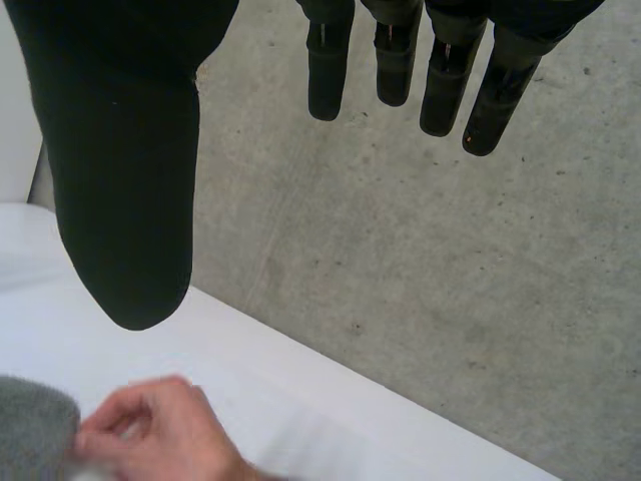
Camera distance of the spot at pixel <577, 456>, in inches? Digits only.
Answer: 25
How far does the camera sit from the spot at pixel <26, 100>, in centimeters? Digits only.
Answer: 79
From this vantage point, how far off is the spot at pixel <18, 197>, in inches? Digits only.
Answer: 34
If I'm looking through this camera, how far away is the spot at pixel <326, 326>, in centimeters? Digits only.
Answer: 73
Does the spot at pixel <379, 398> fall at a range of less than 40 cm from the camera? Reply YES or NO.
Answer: NO.
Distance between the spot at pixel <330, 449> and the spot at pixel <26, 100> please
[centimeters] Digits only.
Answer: 87
